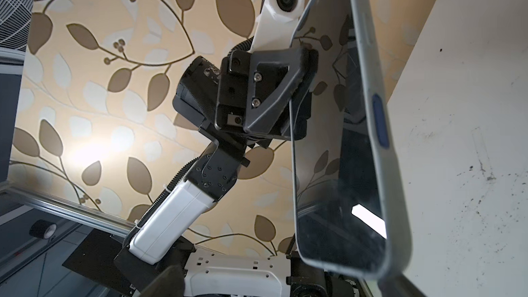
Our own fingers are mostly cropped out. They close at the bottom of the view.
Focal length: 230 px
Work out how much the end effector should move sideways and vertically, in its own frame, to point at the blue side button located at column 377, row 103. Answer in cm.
right: 3.9 centimeters, up: 6.3 centimeters

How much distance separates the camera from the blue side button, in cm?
approximately 9.1 centimeters

